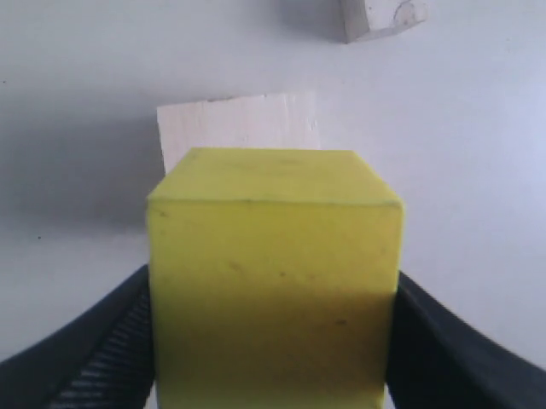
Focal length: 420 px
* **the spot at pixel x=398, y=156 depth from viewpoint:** 12.4 inches
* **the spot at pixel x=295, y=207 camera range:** 3.5 inches
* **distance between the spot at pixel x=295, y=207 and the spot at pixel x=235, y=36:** 8.8 inches
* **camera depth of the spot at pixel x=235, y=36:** 11.2 inches
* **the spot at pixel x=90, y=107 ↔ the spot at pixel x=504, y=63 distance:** 11.8 inches
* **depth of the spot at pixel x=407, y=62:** 12.1 inches
